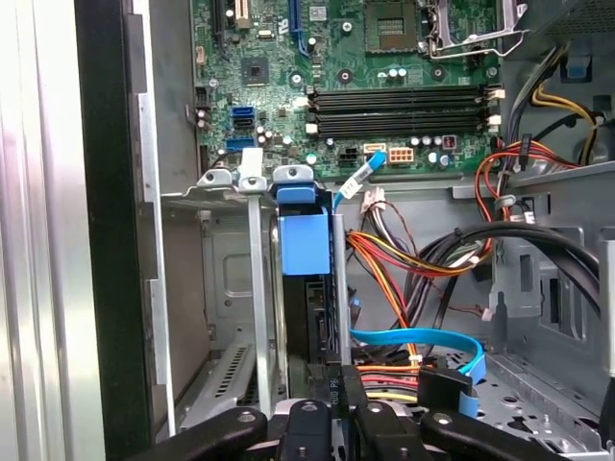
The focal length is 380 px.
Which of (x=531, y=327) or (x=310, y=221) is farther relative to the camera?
(x=531, y=327)

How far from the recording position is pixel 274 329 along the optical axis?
0.573 ft

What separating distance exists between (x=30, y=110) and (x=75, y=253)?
0.414 ft

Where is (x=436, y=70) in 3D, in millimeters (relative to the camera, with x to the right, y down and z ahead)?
(104, -133, 303)

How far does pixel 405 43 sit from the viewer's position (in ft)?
0.988

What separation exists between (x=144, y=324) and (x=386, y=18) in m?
0.287

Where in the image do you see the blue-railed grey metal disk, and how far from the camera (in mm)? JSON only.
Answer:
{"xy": [307, 287], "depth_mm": 171}

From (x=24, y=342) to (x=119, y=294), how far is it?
0.253m

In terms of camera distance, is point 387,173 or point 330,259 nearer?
point 330,259

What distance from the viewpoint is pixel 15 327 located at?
32.4 cm

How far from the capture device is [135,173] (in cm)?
15.1

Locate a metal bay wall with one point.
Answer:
[251,287]

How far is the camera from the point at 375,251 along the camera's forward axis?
0.258 meters

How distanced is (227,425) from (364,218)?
231mm

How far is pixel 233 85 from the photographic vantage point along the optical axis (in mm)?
301

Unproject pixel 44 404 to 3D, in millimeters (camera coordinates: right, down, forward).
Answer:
(-228, 147, 326)

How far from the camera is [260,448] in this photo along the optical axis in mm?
99

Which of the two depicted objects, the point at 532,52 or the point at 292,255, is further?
the point at 532,52

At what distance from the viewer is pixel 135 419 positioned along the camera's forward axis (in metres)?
0.152
